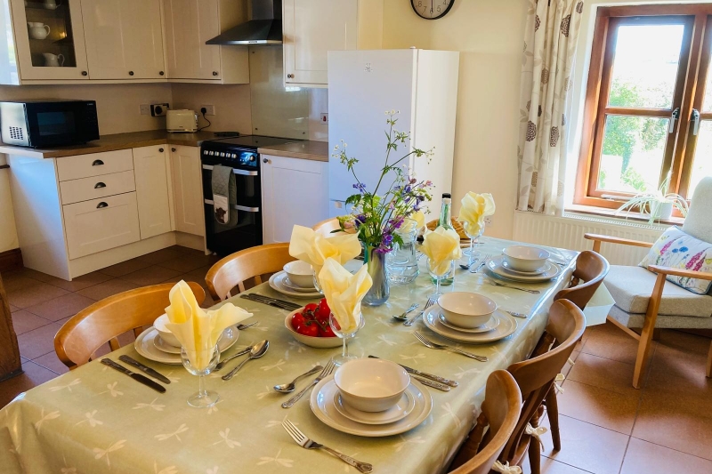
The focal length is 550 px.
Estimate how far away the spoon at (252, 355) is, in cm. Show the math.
Opposite edges: (227, 380), (268, 340)
Real size across the view ≈ 14.7 cm
Size in pixels = sqrt((268 - 227)^2 + (380 - 340)^2) = 57 px
Depth = focal length * real size / size in pixels = 550 * 14.7 / 57 = 141.8 cm
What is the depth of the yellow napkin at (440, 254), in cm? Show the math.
Opposite edges: (440, 226), (440, 277)
Real size across the view ≈ 15.3 cm
Size in pixels = 277 - 226 = 51 px
Depth = focal length * real size / size in pixels = 550 * 15.3 / 51 = 165.0 cm
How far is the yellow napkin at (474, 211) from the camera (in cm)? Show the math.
Opposite edges: (471, 191), (471, 237)
Real size across the view ≈ 16.7 cm
Size in pixels = 237 - 191 = 46 px
Depth = focal length * real size / size in pixels = 550 * 16.7 / 46 = 199.7 cm
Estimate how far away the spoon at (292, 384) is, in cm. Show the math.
Opposite edges: (275, 391), (323, 367)
Real size across the view ≈ 12.2 cm
Size in pixels = sqrt((323 - 275)^2 + (391 - 367)^2) = 54 px
Depth = focal length * real size / size in pixels = 550 * 12.2 / 54 = 124.3 cm
